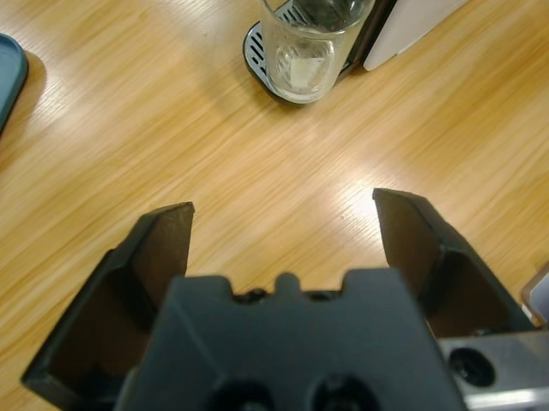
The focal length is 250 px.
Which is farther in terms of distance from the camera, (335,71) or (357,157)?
(357,157)

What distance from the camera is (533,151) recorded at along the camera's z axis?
0.262 metres

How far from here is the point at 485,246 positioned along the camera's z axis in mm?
254

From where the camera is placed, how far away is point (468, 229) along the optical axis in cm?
25.5

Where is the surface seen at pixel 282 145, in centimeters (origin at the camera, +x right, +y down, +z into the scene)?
(0.2, -7.5, 25.1)

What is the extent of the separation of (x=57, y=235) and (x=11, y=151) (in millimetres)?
94

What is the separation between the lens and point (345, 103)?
0.839 feet

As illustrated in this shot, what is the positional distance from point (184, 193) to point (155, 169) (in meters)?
0.036

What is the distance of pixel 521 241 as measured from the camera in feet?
0.842

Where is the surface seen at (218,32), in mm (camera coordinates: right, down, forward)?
(-62, -190, 253)

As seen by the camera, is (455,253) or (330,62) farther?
(330,62)

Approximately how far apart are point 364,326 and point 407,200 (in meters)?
0.064

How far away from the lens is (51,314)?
232 mm

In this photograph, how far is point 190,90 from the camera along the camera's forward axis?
0.249 metres

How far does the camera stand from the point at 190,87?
0.816 feet

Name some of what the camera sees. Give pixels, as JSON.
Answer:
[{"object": "glass", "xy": [307, 47]}]

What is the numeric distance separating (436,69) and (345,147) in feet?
0.423

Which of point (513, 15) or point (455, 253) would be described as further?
point (513, 15)
